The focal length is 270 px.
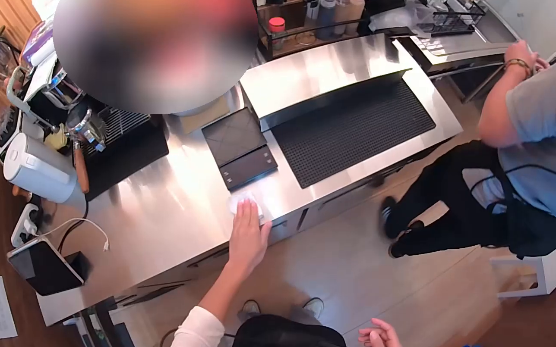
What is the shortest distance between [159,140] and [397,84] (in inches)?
27.59

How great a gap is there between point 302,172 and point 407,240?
2.962 feet

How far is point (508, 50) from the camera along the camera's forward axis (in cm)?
45.3

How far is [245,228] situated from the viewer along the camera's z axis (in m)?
0.544

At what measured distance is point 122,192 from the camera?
3.095 ft

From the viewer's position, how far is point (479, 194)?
53.1 centimetres

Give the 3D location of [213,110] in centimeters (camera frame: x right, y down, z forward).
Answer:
(-16.9, -16.6, 67.1)

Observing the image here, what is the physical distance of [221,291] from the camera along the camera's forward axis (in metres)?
0.454

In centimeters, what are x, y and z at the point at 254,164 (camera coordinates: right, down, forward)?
(-5.6, -2.2, 62.3)

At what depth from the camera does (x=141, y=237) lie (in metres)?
0.981

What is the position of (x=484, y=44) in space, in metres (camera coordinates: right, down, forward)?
(0.901, -0.637, 0.831)

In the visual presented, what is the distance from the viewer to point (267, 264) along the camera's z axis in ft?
4.117

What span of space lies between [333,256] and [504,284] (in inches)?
47.89

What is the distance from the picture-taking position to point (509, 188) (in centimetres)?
44.7

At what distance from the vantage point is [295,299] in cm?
119.9

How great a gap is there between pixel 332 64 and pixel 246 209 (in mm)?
833

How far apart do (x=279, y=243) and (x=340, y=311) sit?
467mm

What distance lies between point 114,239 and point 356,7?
1.224 meters
